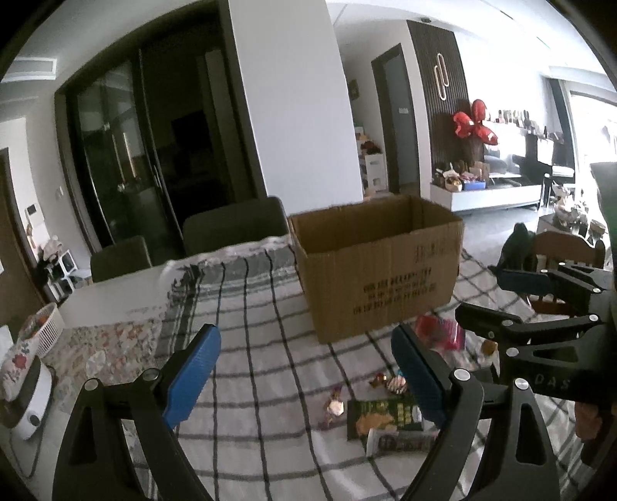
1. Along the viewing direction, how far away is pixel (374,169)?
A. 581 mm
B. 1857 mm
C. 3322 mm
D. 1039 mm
C.
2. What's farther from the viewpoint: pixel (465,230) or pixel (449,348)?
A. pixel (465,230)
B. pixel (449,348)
A.
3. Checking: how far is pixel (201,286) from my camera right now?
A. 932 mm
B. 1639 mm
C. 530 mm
C.
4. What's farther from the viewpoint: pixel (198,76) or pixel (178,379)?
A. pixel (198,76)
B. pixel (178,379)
A.
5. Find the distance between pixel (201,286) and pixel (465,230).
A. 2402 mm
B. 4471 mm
A.
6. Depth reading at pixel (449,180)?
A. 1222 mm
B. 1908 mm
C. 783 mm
B.
